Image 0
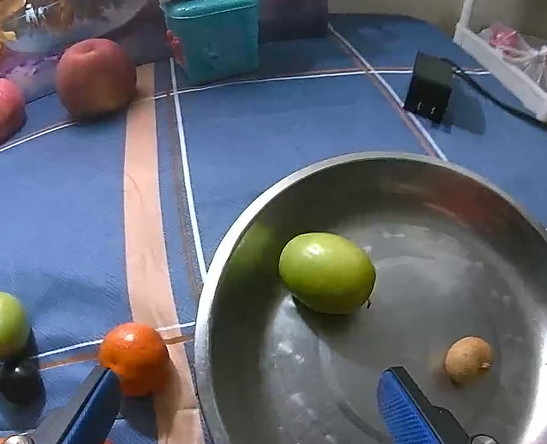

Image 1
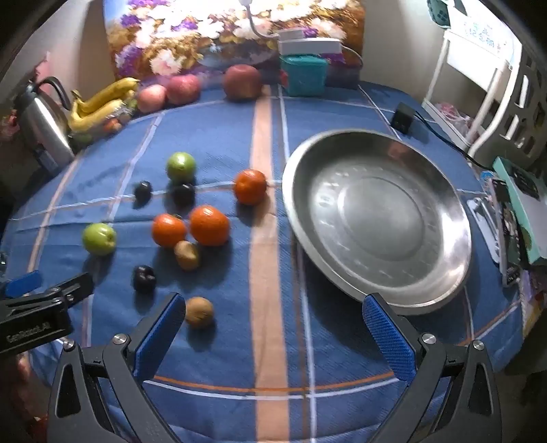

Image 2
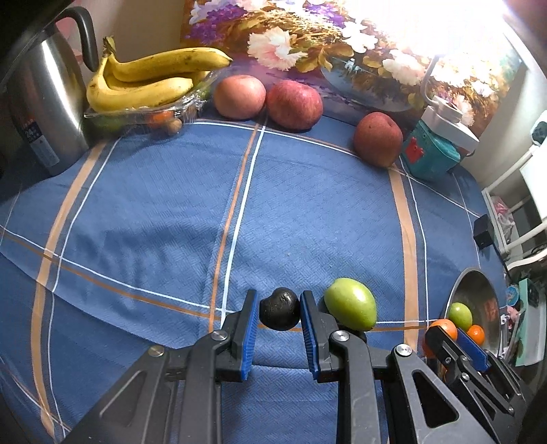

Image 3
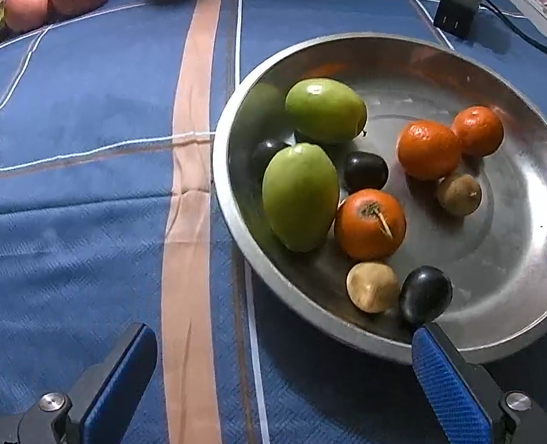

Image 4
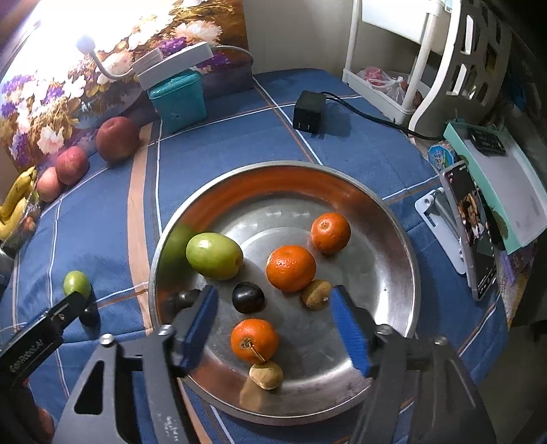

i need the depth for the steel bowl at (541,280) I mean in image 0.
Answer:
187 mm
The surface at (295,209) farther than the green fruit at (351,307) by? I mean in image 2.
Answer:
62 mm
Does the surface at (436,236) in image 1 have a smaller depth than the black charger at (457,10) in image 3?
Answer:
yes
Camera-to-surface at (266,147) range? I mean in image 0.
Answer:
267 mm
